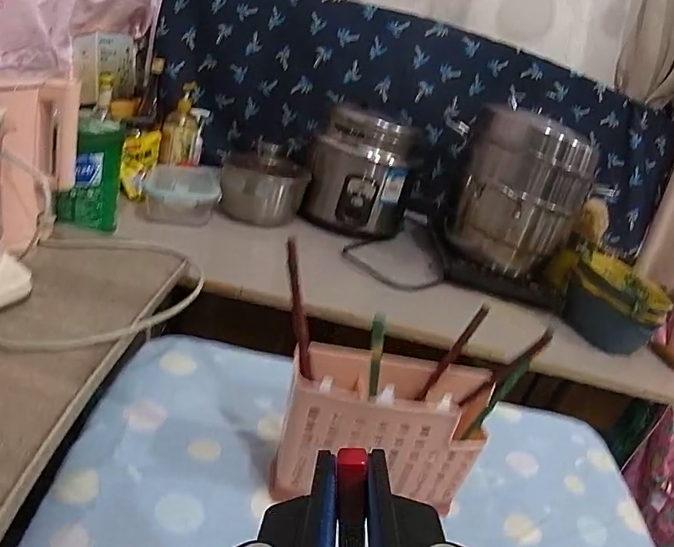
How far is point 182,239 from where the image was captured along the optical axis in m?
0.799

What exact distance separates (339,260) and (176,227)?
31.0 centimetres

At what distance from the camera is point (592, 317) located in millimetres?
846

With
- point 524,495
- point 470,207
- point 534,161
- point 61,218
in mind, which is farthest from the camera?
point 470,207

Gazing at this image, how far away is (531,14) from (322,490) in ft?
4.571

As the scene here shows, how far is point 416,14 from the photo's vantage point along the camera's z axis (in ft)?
3.411

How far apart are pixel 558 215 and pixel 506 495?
1.939 feet

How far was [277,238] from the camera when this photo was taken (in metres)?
0.908

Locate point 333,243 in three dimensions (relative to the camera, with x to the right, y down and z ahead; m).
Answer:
(-0.007, -0.060, 0.958)

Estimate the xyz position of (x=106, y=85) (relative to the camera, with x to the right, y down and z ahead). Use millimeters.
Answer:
(-457, -391, 818)

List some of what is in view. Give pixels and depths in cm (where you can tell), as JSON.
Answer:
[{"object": "pink perforated utensil basket", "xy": [369, 439]}, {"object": "desk", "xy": [165, 456], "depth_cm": 41.9}]

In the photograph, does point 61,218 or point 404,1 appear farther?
point 404,1

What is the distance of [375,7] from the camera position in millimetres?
1036

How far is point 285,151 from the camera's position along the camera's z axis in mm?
1235

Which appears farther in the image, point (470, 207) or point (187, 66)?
point (187, 66)

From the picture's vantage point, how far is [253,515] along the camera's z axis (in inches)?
15.11

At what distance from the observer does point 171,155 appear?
1.009 meters

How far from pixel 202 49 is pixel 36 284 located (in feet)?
2.781
